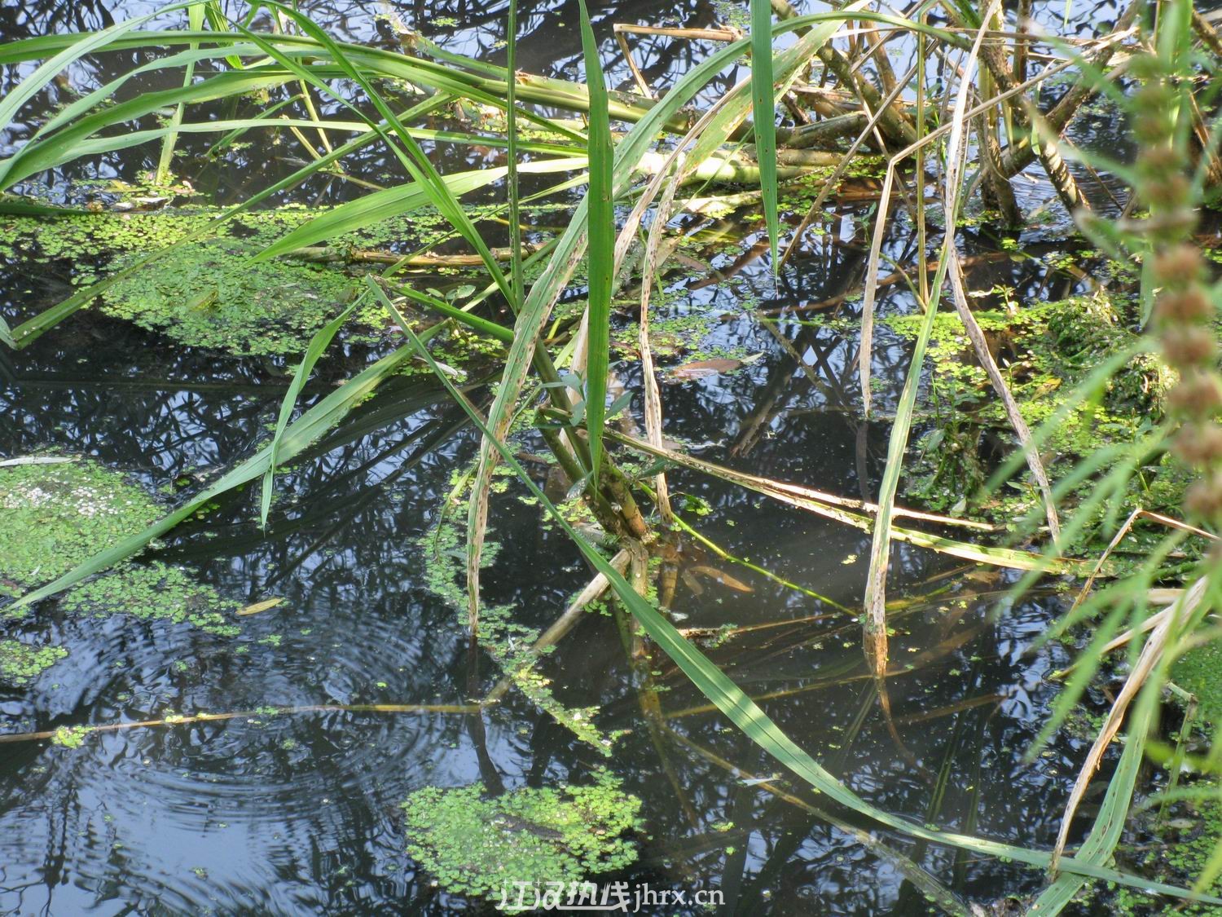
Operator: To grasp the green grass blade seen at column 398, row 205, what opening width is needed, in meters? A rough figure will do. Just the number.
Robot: 0.03
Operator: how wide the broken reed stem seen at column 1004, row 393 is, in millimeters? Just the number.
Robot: 12
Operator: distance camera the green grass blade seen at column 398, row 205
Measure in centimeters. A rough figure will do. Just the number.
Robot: 163
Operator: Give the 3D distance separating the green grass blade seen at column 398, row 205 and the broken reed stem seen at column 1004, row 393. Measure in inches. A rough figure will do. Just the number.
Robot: 23
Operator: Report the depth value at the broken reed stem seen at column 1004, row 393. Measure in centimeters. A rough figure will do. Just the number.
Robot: 153
